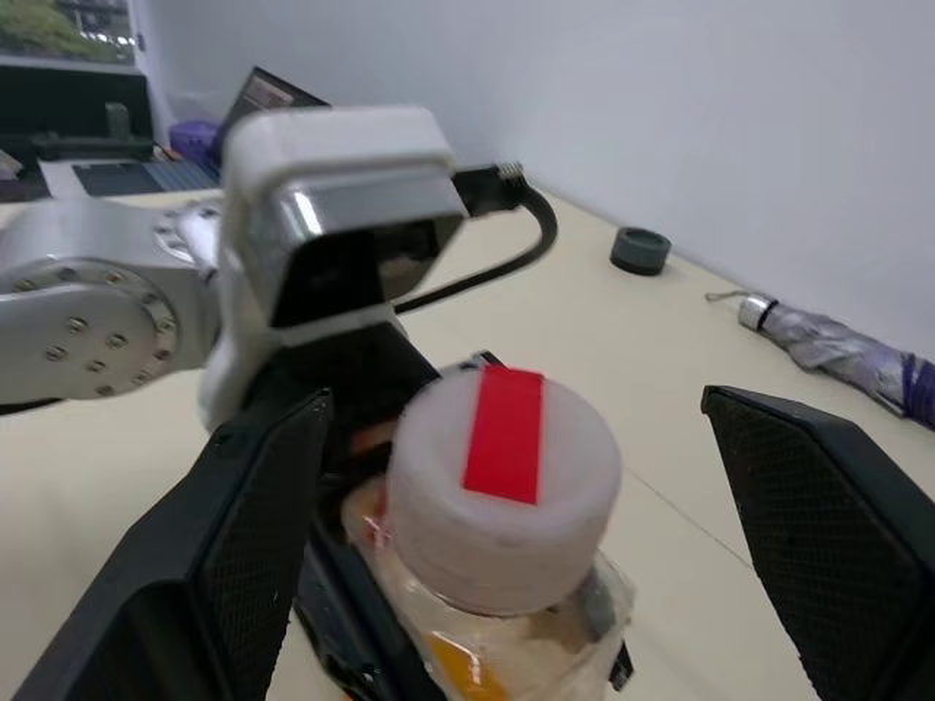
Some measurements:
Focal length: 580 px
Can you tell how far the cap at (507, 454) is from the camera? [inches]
Roughly 3.8 inches from the viewpoint.

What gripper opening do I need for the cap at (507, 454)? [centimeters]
It's about 3.8 centimeters across.

